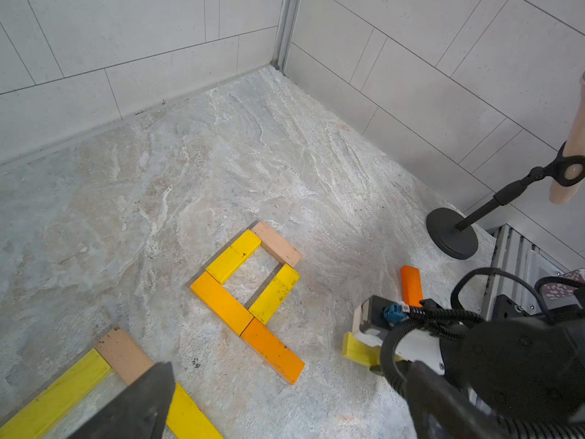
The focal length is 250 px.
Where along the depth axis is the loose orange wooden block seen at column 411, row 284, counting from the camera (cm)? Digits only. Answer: 42.1
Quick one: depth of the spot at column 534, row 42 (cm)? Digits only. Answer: 45.0
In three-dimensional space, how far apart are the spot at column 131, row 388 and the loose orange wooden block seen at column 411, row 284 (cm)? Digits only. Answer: 43.5
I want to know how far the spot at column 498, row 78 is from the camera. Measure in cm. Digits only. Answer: 49.7
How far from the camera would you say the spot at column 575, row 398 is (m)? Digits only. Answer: 0.134
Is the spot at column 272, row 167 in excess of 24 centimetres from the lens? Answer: Yes.
